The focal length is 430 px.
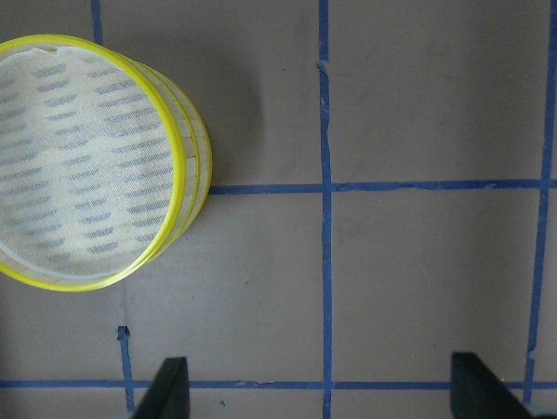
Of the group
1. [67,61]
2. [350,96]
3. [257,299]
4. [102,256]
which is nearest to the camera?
[67,61]

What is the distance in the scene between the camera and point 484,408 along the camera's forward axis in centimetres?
11.9

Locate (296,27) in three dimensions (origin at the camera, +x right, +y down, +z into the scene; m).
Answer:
(0.018, -0.188, 0.446)

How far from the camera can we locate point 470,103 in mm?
449

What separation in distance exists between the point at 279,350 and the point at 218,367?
77 millimetres

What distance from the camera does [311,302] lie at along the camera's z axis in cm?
49.8

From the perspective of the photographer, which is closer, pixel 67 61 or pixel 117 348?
pixel 67 61

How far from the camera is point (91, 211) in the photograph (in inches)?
15.93

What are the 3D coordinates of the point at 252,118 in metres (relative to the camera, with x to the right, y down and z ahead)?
(-0.028, -0.098, 0.465)

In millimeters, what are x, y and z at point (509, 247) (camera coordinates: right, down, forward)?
(254, 41, 472)

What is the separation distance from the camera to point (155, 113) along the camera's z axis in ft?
1.26

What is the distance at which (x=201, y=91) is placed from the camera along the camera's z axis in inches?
18.25

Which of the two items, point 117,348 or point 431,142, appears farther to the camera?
point 117,348

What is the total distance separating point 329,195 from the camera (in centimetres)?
47.5

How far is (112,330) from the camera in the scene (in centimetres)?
52.1

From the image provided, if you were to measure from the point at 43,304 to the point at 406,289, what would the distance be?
0.43 m

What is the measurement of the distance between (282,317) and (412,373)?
16.6 centimetres

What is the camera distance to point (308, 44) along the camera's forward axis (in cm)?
44.8

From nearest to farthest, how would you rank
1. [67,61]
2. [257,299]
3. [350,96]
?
[67,61] → [350,96] → [257,299]

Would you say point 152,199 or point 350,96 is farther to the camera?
point 350,96

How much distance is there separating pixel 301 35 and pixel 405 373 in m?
0.40

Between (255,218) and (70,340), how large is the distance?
27.4 cm

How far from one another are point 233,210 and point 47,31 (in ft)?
0.91
